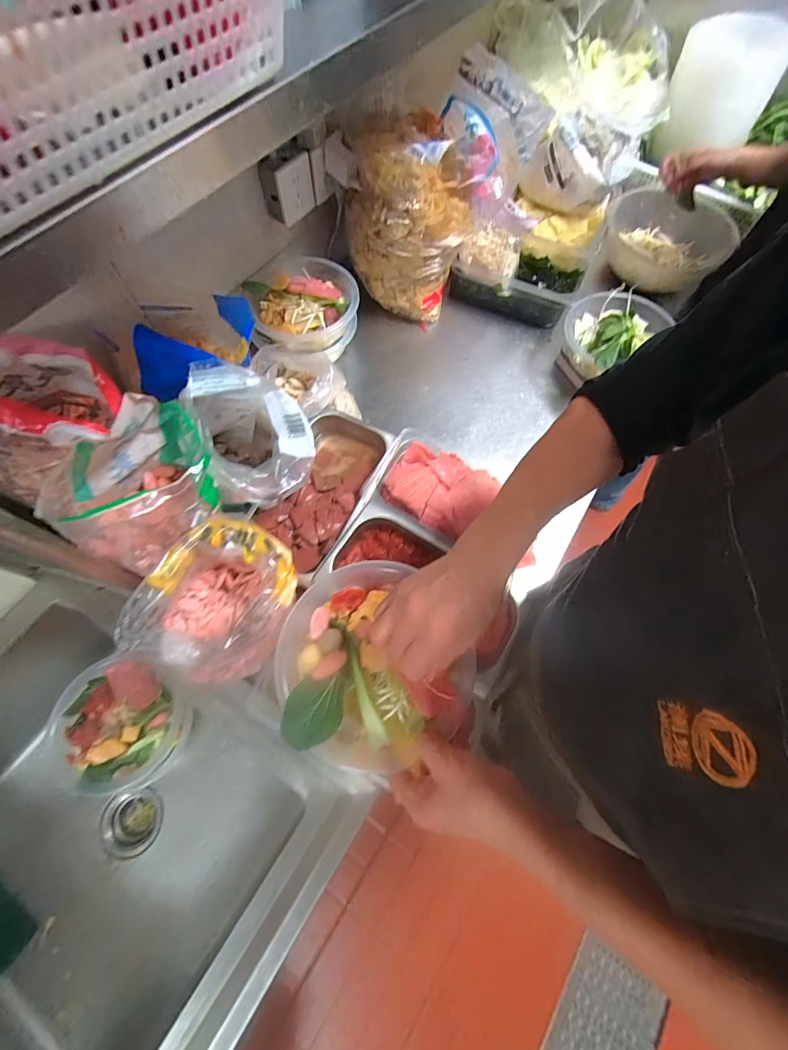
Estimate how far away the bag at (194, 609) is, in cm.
51.9
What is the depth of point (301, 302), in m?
0.76
